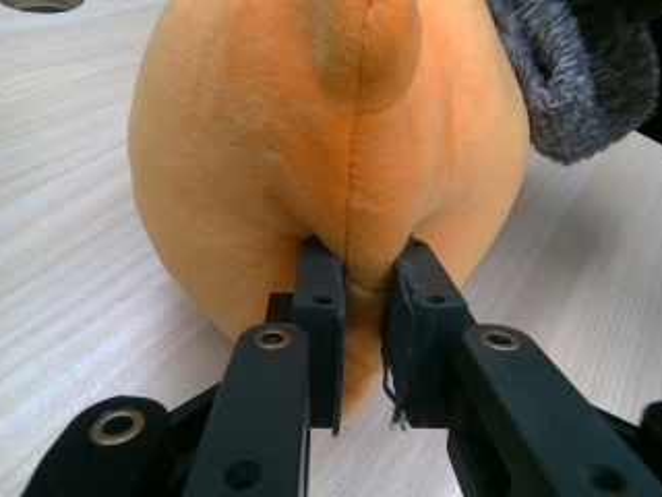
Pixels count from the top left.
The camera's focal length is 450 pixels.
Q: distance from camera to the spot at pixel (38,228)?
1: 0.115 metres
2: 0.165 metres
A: 2
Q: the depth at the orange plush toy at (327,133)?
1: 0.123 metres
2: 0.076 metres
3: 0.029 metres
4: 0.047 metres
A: 2
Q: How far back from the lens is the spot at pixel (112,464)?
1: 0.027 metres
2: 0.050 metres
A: 2
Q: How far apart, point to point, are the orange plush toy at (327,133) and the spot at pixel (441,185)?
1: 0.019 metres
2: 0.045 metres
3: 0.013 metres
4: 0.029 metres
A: 4
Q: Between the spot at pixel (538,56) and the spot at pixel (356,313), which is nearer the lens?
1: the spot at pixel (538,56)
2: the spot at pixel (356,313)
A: 2
